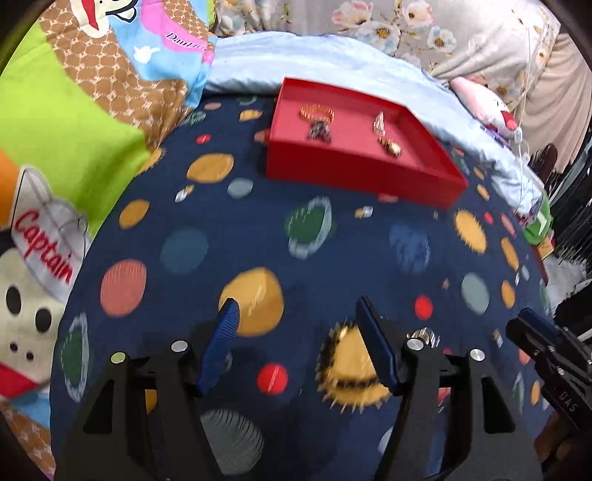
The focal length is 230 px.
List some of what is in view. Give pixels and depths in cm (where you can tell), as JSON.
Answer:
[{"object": "navy planet-print bedspread", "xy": [333, 259], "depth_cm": 18.6}, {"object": "gold bangle", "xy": [317, 111]}, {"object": "silvery chain", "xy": [380, 122]}]

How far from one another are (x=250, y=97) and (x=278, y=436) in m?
0.471

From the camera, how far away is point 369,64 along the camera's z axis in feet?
2.180

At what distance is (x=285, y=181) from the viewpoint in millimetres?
230

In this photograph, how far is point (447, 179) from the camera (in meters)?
0.212

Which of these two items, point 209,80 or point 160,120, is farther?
point 209,80

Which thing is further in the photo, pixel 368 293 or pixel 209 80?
pixel 209 80

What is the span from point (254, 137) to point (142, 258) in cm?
20.2

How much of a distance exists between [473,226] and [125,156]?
457 mm

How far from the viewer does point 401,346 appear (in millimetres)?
75

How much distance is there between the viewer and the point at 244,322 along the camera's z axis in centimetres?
14.5

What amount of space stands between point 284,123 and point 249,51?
16.78 inches

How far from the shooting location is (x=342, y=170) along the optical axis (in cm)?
21.5

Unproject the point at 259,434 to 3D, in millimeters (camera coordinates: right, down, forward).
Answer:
(-23, 122, 103)

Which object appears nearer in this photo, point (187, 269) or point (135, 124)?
point (187, 269)

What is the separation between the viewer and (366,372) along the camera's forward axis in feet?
0.449

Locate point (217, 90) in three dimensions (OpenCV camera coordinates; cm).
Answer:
(-14.6, -27.8, 33.6)

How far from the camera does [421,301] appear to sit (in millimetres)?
176
